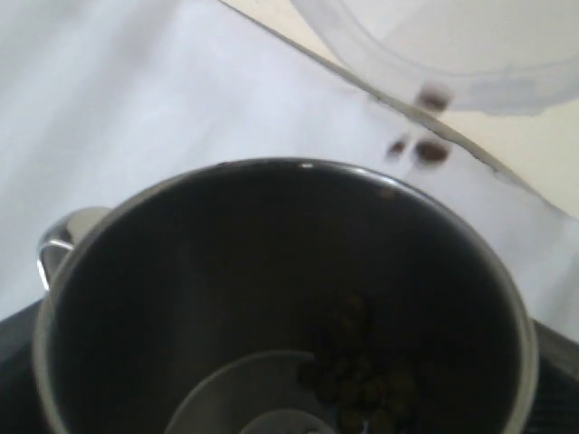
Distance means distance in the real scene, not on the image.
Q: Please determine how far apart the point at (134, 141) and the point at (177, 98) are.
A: about 6.6 centimetres
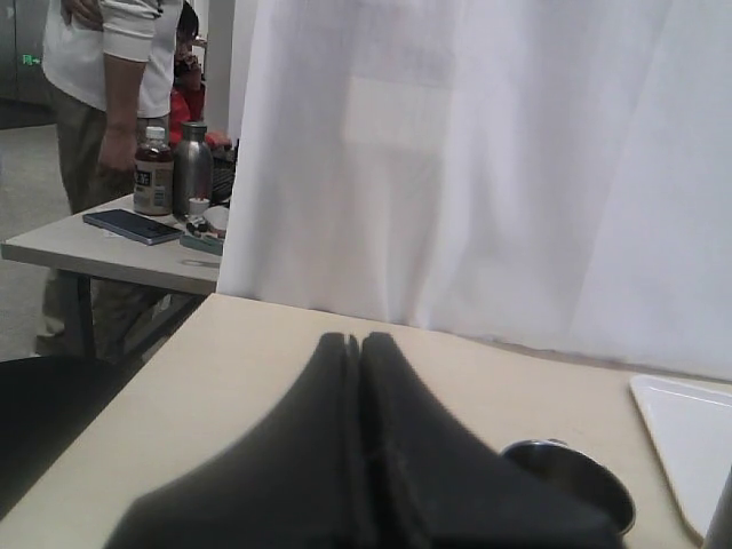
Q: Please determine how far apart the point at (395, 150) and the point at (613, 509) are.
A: about 41.4 centimetres
